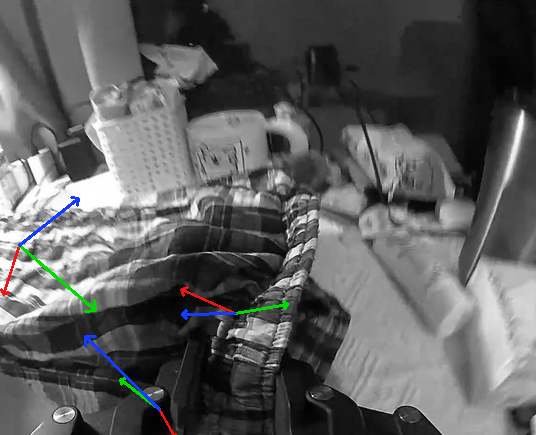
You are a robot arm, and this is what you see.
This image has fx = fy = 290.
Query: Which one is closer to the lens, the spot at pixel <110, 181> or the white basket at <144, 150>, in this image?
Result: The white basket at <144, 150>
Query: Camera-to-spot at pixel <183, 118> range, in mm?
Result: 330 mm
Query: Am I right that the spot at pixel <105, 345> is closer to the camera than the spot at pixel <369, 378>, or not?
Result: Yes
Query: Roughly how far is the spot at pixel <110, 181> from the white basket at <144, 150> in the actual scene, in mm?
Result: 116 mm
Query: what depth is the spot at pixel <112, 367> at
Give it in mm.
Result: 109 mm
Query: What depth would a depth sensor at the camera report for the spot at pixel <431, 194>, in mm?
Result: 284 mm
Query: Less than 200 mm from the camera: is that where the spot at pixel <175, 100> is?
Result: No
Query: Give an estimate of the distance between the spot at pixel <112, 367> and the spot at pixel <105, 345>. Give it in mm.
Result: 12 mm
